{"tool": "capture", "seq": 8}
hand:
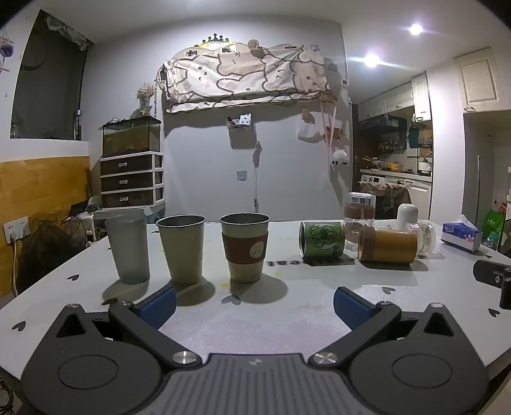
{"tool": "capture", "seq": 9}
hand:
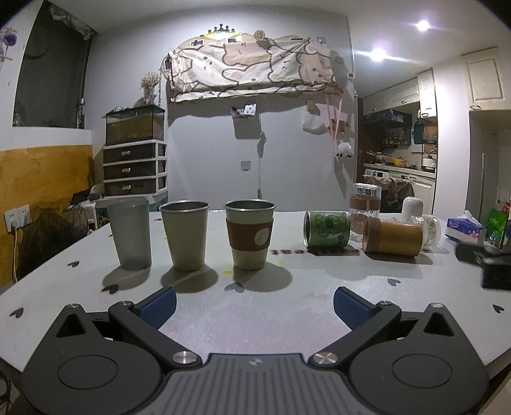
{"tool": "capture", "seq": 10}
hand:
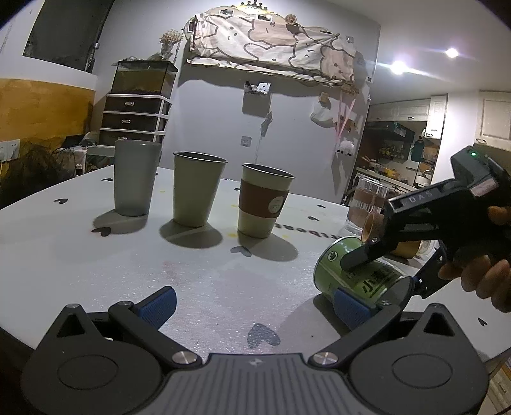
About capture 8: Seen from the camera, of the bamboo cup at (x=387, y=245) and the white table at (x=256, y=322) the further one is the bamboo cup.
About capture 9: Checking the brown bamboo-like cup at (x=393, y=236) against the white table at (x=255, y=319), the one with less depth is the white table.
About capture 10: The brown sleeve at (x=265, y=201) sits 13 inches from the camera.
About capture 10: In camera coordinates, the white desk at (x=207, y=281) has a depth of 9 inches.
